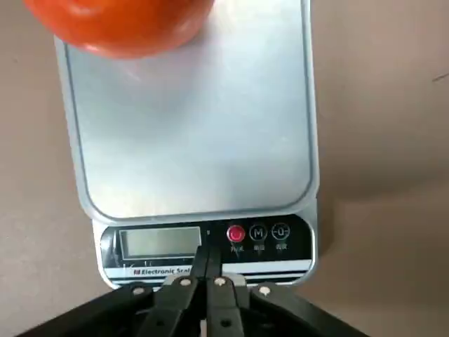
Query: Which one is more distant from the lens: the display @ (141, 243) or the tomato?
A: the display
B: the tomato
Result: A
